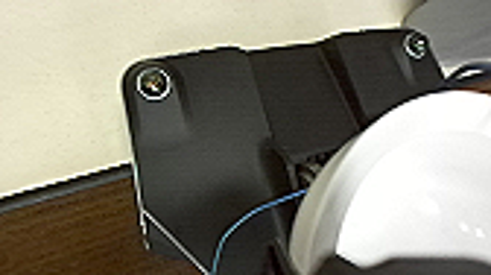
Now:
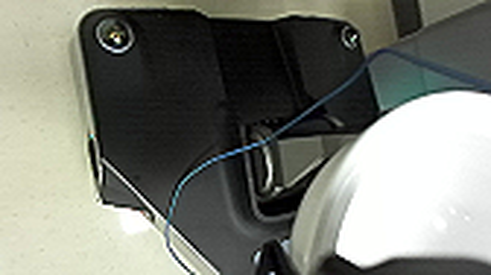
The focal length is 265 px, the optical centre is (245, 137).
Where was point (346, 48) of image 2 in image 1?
[411, 57]
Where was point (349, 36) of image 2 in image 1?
[414, 44]
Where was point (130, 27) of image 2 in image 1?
[168, 74]
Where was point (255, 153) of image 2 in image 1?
hidden
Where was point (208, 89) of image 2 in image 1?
[251, 127]
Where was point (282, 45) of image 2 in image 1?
[331, 67]
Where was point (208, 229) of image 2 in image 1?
out of view
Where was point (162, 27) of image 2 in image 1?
[199, 69]
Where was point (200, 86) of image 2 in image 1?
[241, 124]
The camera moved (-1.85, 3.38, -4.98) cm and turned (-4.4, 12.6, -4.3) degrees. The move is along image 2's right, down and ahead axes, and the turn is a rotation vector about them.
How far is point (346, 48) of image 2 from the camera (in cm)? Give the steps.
In image 1: (411, 57)
Lens distortion: small
Corrected for the turn = (411, 57) rotated by (4.4, -12.6, 4.3) degrees = (347, 54)
Parallax in y = 54 − 48 = 6 px, too small to triangulate
Estimated depth ≈ 66.1 cm
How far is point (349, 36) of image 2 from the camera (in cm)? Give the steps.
In image 1: (414, 44)
Lens distortion: small
Corrected for the turn = (414, 44) rotated by (4.4, -12.6, 4.3) degrees = (351, 42)
Parallax in y = 42 − 36 = 6 px, too small to triangulate
Estimated depth ≈ 65.9 cm
